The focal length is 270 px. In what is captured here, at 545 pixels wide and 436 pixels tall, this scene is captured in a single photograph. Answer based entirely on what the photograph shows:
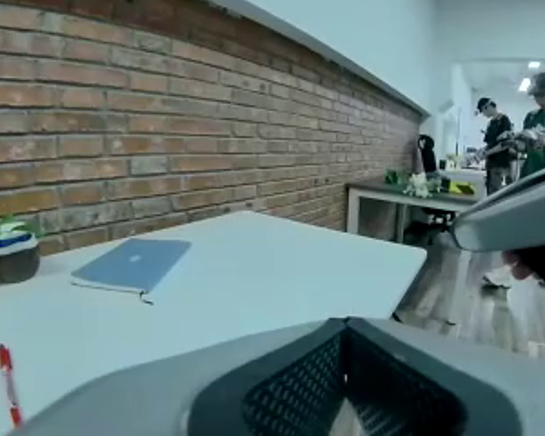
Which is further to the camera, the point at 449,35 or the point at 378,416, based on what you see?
the point at 449,35

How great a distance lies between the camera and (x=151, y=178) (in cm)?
81.5

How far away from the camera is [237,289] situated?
45.7cm

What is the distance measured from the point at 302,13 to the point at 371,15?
73.1 centimetres

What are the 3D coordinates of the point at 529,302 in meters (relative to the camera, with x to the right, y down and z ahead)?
(1.731, 0.671, 1.361)

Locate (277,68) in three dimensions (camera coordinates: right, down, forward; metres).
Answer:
(-0.004, -0.629, 1.071)

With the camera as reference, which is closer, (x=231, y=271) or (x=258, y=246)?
(x=231, y=271)

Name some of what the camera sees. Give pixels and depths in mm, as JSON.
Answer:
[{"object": "notebook", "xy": [135, 260], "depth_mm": 535}]

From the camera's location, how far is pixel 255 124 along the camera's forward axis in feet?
3.469

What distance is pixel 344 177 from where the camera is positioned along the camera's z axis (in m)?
1.632

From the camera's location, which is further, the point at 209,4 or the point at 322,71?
the point at 322,71

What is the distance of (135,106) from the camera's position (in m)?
0.730

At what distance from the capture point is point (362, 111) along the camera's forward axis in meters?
1.674

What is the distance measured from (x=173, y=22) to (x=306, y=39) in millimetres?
553

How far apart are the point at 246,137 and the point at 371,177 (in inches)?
47.62

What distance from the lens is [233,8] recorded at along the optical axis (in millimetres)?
784

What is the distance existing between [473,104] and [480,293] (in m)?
2.956

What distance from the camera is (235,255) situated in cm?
59.0
